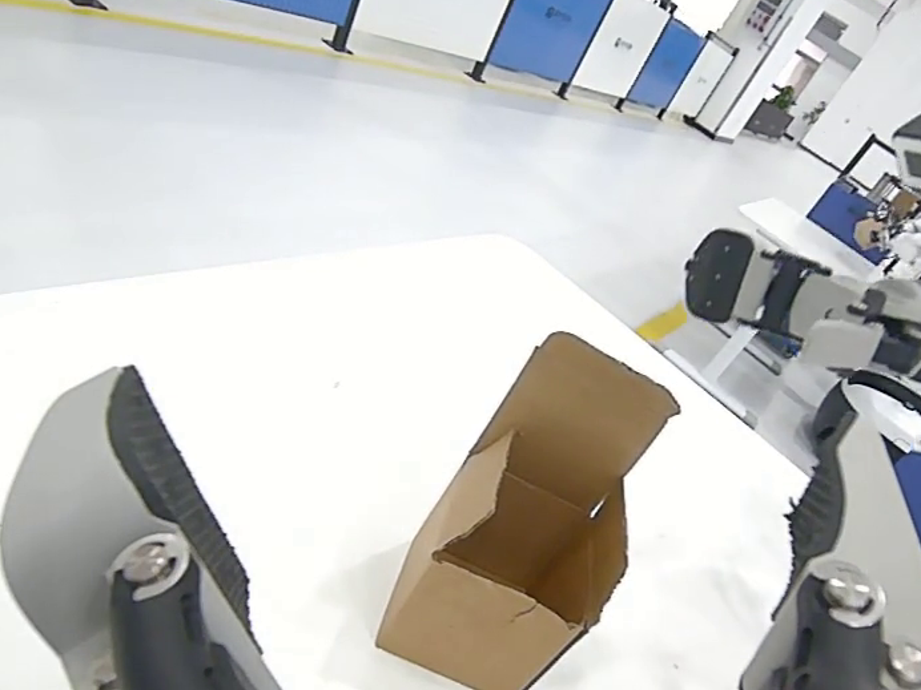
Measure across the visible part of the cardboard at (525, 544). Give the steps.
Real span ~ 18.4 cm
Edge pixels: (449, 677), (628, 368)
Apparent span = sqrt((628 - 449)**2 + (677 - 368)**2) = 357 px
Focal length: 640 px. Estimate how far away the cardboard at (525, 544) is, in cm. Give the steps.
Distance = focal length * real span / apparent span = 640 * 18.4 / 357 = 33.0 cm
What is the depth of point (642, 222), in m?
3.797
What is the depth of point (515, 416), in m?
0.314
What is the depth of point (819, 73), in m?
6.585
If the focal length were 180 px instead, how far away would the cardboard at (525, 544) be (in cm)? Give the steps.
Distance = focal length * real span / apparent span = 180 * 18.4 / 357 = 9.3 cm
